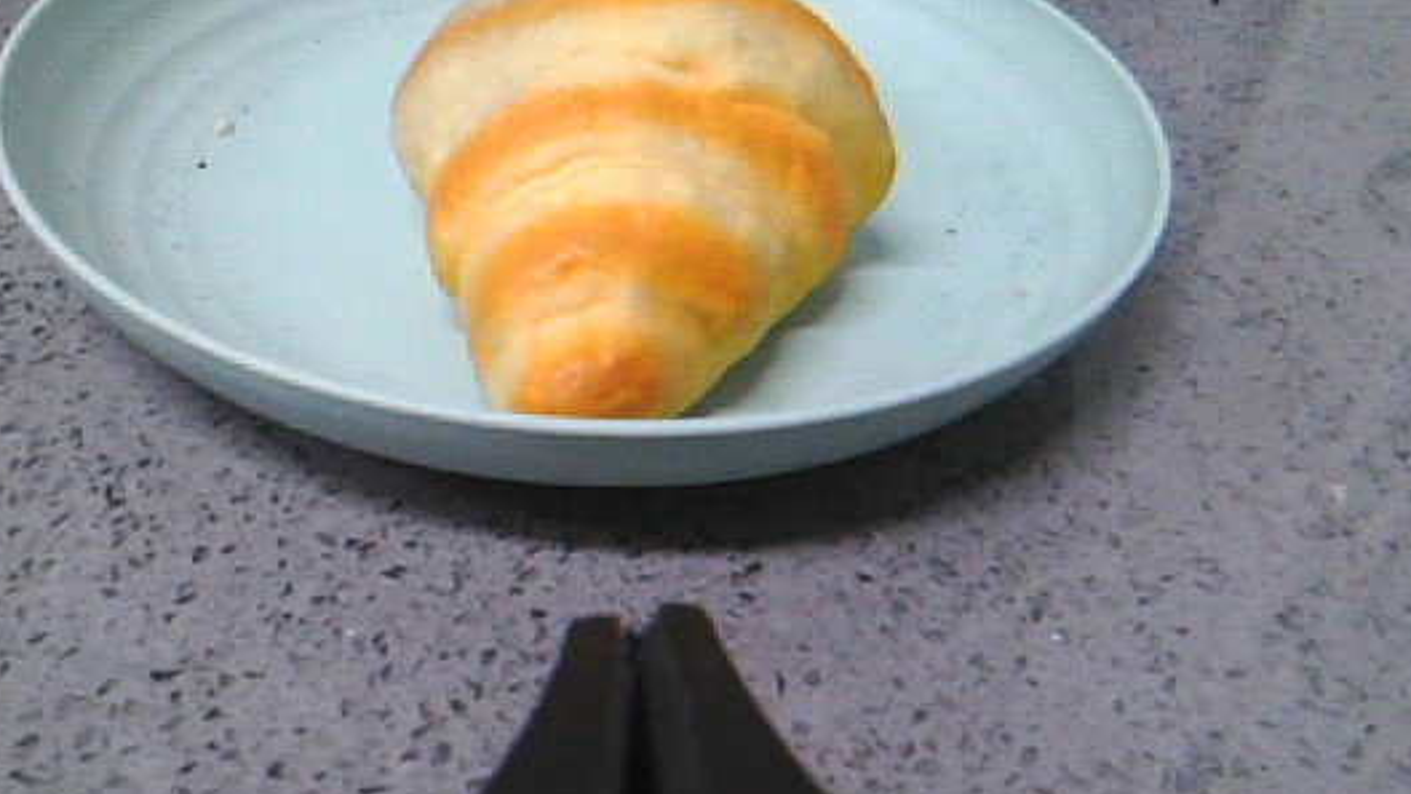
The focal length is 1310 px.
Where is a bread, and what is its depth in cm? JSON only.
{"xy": [626, 159], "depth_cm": 18.8}
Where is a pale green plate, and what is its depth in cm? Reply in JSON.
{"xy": [137, 143], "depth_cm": 24.0}
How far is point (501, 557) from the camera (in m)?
0.178
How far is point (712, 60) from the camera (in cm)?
19.7
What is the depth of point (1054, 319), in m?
0.218
